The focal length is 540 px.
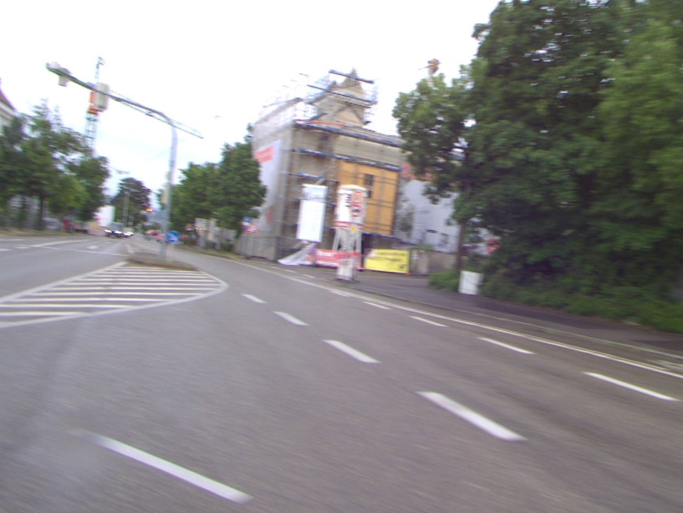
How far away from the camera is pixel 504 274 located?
76.5 ft

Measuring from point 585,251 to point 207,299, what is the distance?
14.0 meters

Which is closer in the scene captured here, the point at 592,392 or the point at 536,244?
the point at 592,392

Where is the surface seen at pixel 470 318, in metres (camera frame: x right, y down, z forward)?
(3.90, 1.80, 16.03)

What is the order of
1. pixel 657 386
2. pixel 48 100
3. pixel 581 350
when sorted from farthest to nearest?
1. pixel 48 100
2. pixel 581 350
3. pixel 657 386

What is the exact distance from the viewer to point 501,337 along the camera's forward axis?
480 inches

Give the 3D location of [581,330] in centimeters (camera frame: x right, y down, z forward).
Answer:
(694, 206, 1496)

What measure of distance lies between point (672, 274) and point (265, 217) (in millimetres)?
38609

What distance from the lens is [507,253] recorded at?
2362 cm

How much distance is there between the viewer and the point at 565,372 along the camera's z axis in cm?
864

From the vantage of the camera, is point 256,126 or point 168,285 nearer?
point 168,285

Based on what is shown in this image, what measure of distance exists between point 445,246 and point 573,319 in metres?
33.9

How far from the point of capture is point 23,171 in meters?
42.2

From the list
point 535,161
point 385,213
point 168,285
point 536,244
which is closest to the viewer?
point 168,285

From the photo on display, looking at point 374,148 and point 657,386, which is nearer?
point 657,386

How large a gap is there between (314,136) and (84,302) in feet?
131

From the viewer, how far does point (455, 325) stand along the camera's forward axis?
13.6 m

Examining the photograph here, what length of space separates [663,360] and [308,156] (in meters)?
39.9

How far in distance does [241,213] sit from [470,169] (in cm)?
2429

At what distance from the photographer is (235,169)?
45.6 meters

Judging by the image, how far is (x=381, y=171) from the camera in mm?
48265

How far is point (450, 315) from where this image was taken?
1623 centimetres

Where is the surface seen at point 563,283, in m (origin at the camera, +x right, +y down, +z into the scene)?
(8.55, 1.01, 20.08)
